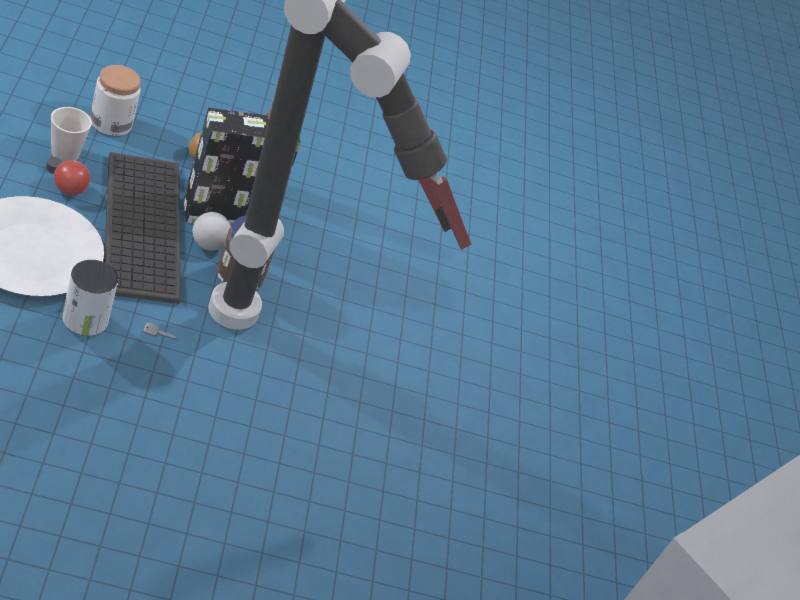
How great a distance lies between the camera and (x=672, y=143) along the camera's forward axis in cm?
309.7

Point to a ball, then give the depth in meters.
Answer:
(211, 231), 2.312 meters

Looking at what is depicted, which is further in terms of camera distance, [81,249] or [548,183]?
[548,183]

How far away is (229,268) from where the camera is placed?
227.9cm

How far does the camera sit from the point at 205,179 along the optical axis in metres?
2.32

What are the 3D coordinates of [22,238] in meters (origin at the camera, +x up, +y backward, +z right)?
(0.105, -2.233, -0.643)

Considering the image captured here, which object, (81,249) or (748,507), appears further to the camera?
(81,249)

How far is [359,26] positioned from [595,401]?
2.963 ft

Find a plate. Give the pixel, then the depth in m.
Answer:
(43, 245), 2.237 m

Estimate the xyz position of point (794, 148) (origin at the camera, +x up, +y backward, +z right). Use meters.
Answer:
(0.376, -3.258, 0.980)

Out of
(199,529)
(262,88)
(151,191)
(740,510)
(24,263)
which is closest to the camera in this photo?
(740,510)

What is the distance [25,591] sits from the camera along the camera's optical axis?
1.79 meters

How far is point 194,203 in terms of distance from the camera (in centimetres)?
236.1

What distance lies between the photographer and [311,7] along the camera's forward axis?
5.956ft

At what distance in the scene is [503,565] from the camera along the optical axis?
6.814ft

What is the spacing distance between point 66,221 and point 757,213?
157.6 cm

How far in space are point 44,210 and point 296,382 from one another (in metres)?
0.54

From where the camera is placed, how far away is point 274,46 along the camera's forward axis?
9.391 feet

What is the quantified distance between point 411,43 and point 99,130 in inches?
34.00
